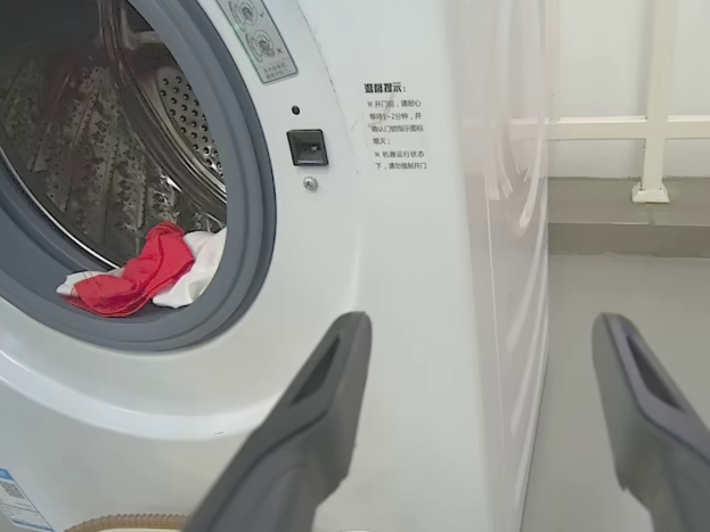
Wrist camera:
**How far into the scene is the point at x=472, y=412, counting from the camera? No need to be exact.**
About 37cm.

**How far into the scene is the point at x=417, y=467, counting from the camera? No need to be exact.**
About 42cm.

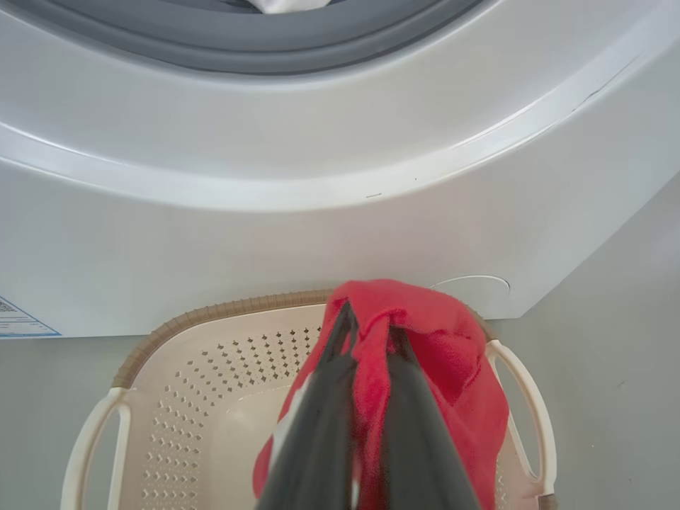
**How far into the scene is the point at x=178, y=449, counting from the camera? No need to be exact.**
About 31cm.

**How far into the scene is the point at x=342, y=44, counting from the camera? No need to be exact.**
About 18cm.

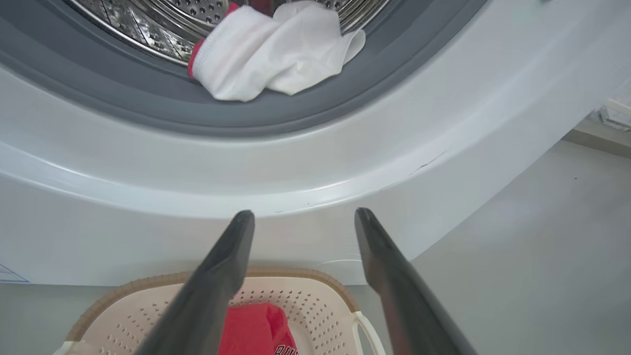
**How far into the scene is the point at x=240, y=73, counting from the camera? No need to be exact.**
About 19cm.

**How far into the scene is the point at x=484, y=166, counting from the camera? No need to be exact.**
About 23cm.

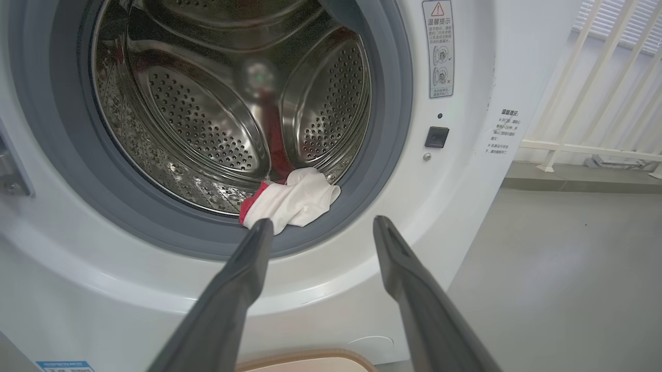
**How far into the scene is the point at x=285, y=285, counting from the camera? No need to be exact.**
About 33cm.

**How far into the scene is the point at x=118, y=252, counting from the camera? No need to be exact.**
About 26cm.

